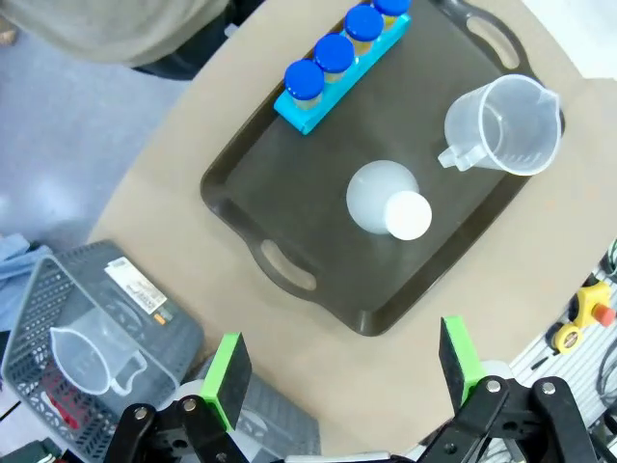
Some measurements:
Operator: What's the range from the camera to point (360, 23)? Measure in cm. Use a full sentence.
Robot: Point (360, 23) lies at roughly 25.8 cm from the camera.
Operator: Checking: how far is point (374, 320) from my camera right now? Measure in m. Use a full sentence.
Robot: The depth of point (374, 320) is 0.428 m.
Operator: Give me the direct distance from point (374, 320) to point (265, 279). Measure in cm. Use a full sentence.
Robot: Measured in 3D, the distance from point (374, 320) to point (265, 279) is 14.7 cm.
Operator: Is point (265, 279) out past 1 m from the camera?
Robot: no
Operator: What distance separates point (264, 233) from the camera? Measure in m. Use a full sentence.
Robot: The distance from the camera to point (264, 233) is 0.418 m.
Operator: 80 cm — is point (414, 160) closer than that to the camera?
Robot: yes
